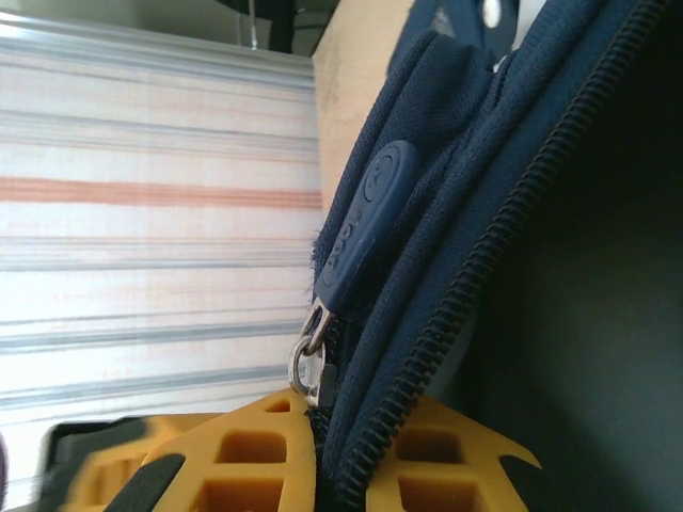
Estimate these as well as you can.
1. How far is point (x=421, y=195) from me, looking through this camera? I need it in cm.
Roughly 7 cm from the viewpoint.
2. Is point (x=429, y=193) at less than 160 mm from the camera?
yes
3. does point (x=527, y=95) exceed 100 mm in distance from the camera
no
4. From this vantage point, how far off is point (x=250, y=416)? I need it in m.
Close to 0.08 m.
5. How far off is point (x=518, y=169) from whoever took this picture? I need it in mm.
60 mm or so.
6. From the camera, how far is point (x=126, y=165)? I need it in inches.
Maybe 26 in.
